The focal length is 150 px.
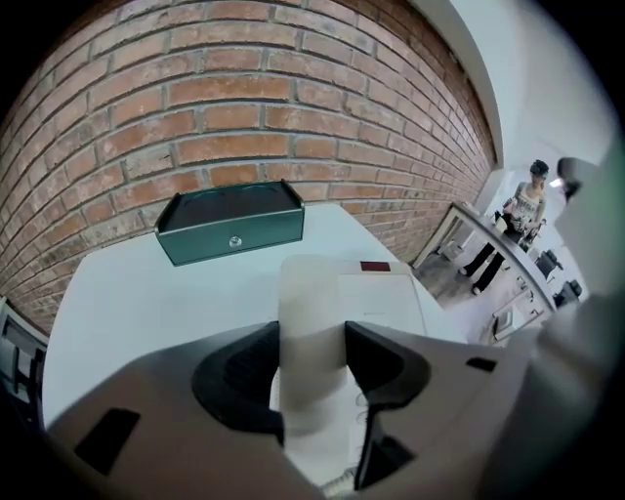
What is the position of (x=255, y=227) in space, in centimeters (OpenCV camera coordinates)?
(-9.4, -3.8, 23.1)

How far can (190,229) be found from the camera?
18.3 centimetres

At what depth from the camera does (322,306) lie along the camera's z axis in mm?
97

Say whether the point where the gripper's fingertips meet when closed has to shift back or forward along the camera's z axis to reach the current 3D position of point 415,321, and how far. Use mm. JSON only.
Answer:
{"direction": "forward", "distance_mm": 21}

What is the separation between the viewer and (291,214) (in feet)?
0.814

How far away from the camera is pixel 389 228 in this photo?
0.703 m

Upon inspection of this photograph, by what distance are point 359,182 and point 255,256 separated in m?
0.388

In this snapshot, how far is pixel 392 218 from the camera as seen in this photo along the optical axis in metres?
0.658

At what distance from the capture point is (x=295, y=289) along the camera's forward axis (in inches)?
3.99

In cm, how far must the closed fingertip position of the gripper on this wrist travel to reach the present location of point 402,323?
9.0

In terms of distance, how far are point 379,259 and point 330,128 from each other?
32.3 centimetres

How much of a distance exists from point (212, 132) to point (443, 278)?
2087 mm

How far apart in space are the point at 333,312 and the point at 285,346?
0.039 m

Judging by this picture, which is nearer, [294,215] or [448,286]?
[294,215]

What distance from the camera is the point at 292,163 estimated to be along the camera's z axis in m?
0.318

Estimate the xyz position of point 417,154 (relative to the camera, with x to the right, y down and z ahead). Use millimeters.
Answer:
(412, -376, 446)

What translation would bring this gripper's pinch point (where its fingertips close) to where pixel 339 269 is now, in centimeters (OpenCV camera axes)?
(2.1, -3.3, 4.6)

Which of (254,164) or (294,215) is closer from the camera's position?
(294,215)

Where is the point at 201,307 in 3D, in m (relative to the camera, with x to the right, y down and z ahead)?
(-0.155, 0.080, 0.171)

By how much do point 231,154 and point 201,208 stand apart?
0.130m

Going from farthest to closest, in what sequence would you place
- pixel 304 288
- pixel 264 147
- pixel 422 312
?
pixel 264 147, pixel 422 312, pixel 304 288

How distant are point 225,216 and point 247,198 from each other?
0.223 feet

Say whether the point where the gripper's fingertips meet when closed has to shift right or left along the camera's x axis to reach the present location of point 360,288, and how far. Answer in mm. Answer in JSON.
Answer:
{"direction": "right", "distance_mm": 42}

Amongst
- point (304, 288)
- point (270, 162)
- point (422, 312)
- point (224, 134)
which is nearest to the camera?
point (304, 288)

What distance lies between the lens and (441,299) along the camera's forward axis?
3.714 feet

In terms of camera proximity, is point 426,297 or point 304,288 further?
point 426,297

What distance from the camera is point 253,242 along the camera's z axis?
0.817 ft
